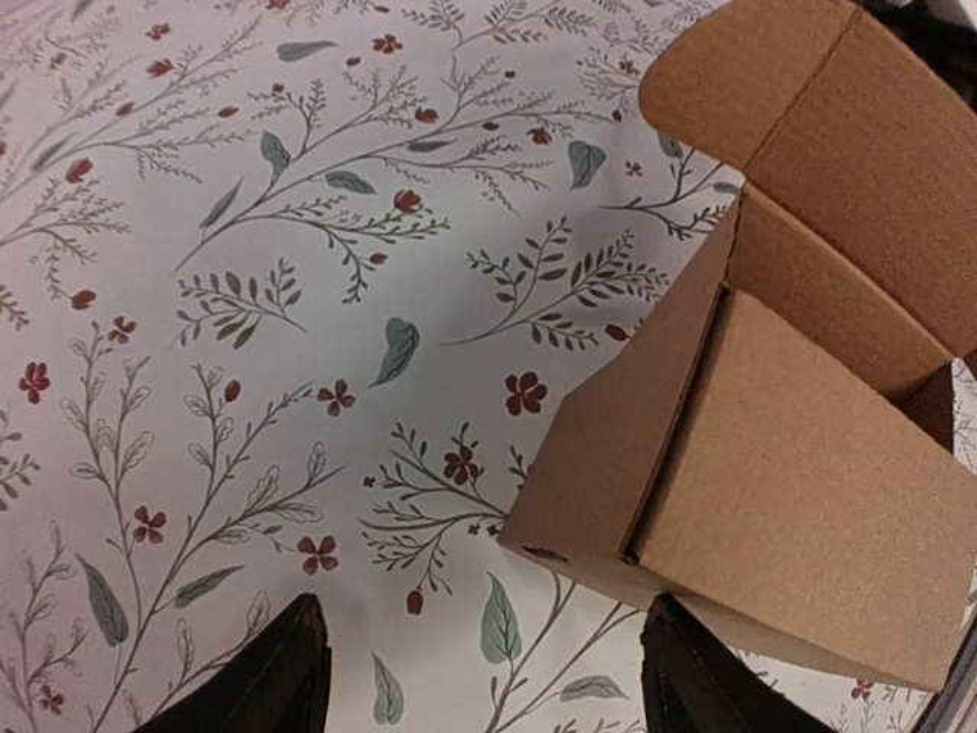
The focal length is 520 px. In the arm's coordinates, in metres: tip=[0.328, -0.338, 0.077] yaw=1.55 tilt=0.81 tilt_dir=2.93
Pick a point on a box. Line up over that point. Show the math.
Box: pixel (754, 466)
Going straight down, the gripper lands at: (442, 592)
Error right in the image ≈ 0.043 m
Error up in the image ≈ 0.028 m
Image right, in the arm's axes = (cos(yaw), sin(yaw)) = (cos(1.55), sin(1.55)) = (0.021, 1.000)
Image up, in the arm's axes = (-sin(yaw), cos(yaw)) = (-1.000, 0.021)
Move = error right × image right + error up × image up = 0.043 × (0.021, 1.000) + 0.028 × (-1.000, 0.021) = (-0.027, 0.044) m
Goal = tip + move = (0.328, -0.338) + (-0.027, 0.044) = (0.301, -0.294) m
Distance to move = √((-0.027)² + 0.044²) = 0.052 m
Lined up already (within 0.02 m)? 0.052 ≥ 0.02, so no
